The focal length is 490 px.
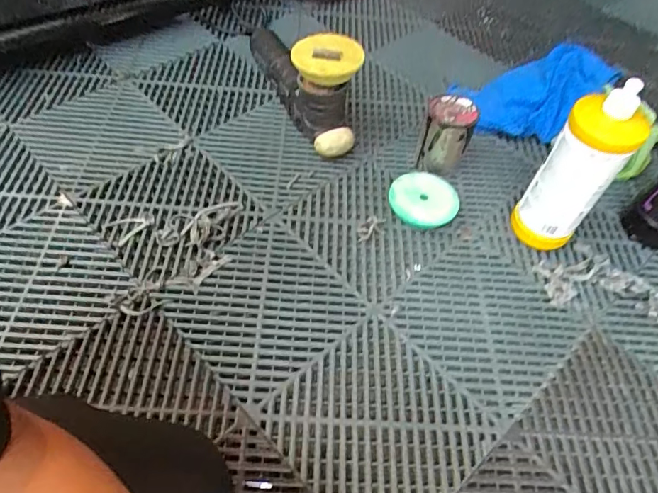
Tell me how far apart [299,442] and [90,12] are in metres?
0.91

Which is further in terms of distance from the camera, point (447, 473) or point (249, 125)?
point (249, 125)

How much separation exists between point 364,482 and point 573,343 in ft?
1.03

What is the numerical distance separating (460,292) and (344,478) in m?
0.28

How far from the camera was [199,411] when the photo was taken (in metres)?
0.52

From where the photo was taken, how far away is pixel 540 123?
2.690ft

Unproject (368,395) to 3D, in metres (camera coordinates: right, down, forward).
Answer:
(0.044, 0.167, 0.553)

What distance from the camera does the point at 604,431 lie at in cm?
54.7

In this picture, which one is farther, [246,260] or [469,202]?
[469,202]

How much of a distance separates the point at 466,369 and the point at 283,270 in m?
0.25

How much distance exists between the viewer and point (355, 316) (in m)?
0.60

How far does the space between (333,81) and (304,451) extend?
18.63 inches

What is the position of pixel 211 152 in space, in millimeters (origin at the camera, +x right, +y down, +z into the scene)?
(-187, -149, 781)

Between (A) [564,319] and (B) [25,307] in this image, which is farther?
(A) [564,319]

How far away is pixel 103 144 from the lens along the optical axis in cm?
75.1

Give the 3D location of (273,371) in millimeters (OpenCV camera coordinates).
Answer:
(-63, 141, 553)

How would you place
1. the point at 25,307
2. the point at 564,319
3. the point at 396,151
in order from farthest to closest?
the point at 396,151 → the point at 564,319 → the point at 25,307

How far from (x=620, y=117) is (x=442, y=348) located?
0.33 m

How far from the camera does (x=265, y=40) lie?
0.86 metres

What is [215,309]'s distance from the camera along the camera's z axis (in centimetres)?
59.3

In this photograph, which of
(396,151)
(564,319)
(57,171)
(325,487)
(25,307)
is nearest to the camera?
(325,487)

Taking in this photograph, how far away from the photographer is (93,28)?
3.158 ft

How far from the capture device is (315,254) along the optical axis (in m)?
0.66
